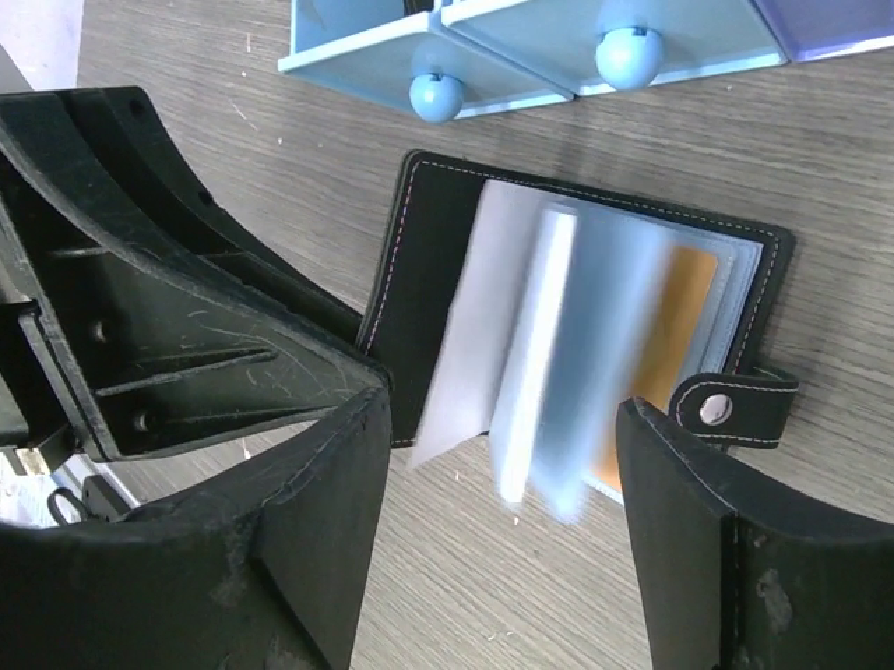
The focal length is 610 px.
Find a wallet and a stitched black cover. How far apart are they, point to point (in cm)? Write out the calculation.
Wallet: pixel (500, 285), depth: about 18.3 cm
Stitched black cover: pixel (439, 187), depth: about 17.1 cm
Gap in the image plane: about 3.2 cm
Depth gap = 18.3 - 17.1 = 1.2 cm
Total distance = sqrt(gap in the image plane^2 + depth gap^2) = sqrt(3.2^2 + 1.2^2) = 3.4 cm
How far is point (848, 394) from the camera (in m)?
0.179
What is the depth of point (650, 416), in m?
0.122
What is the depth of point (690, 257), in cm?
18.6
